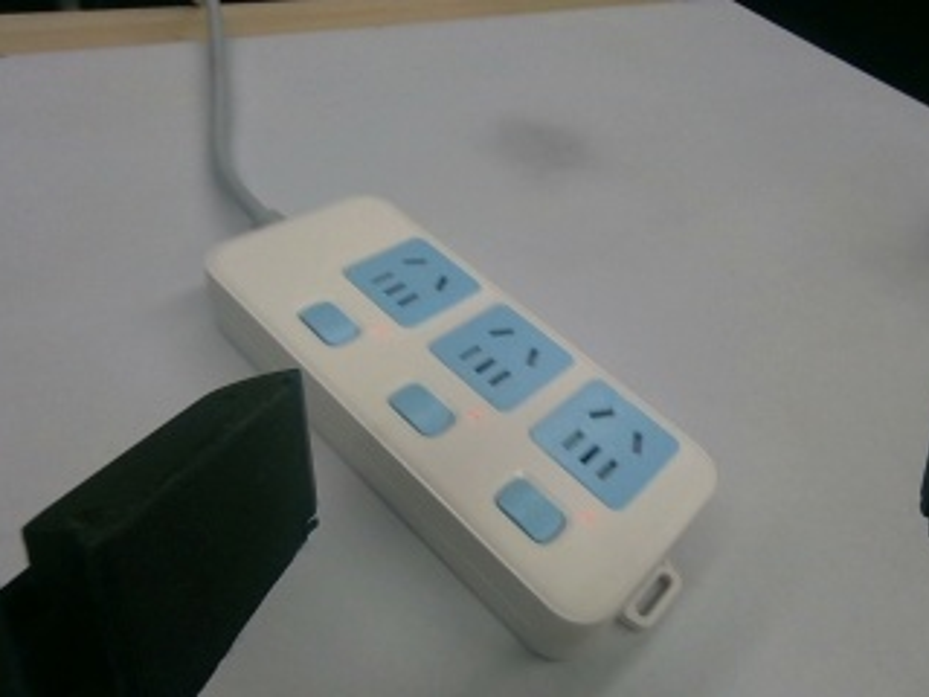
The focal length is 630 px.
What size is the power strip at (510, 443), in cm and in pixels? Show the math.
True size ≈ 17.5 cm
Edge pixels: (287, 220), (669, 602)
Size in the image = √((669 - 287)² + (602 - 220)²) = 540 px
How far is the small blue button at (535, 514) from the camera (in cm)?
16.2
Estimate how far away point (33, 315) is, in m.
0.204
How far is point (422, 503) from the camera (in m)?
0.168
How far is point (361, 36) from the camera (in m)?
0.386
